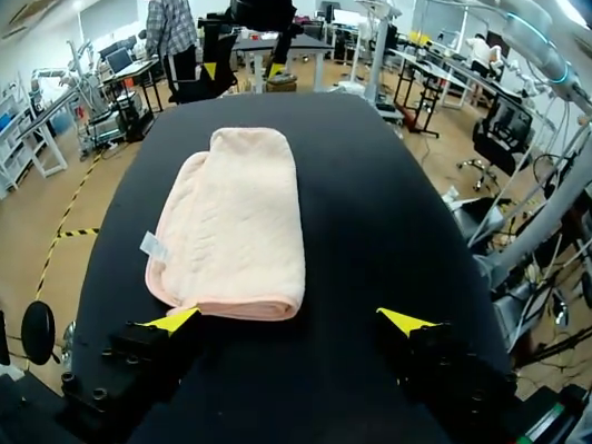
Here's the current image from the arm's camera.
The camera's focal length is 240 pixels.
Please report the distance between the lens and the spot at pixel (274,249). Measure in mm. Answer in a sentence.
Looking through the camera, the spot at pixel (274,249) is about 295 mm away.
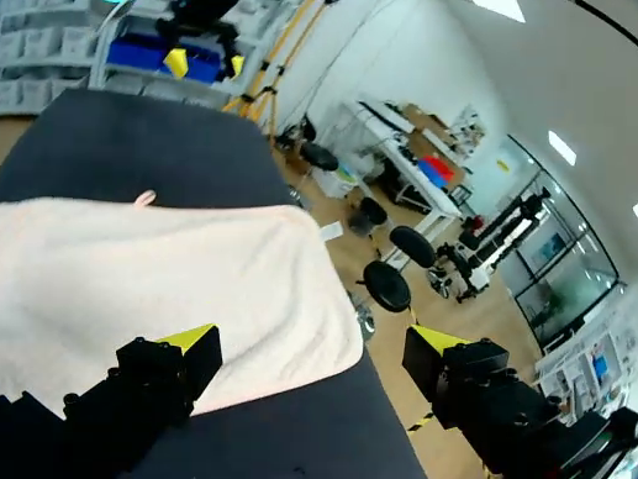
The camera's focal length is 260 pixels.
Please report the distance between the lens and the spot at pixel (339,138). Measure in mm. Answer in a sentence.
Looking through the camera, the spot at pixel (339,138) is about 2650 mm away.
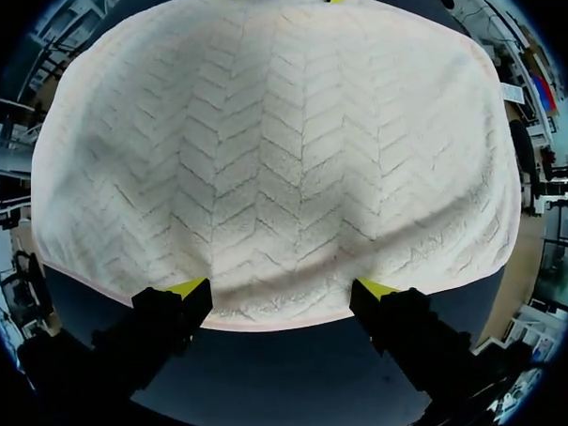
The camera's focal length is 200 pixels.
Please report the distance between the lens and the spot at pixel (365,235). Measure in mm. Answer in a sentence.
Looking through the camera, the spot at pixel (365,235) is about 114 mm away.
